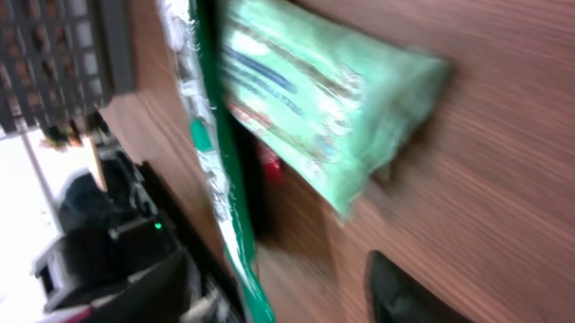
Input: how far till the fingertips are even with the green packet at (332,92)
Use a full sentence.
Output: Along where the gripper points, the separation between its tips and the green packet at (332,92) is 5.4 centimeters.
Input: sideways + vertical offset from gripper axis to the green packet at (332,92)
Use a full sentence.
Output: In the gripper's frame, pointing the fingers straight at the green packet at (332,92) calls for a shift of 2.2 centimeters to the right and 4.1 centimeters up.
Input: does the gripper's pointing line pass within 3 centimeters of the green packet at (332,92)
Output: no
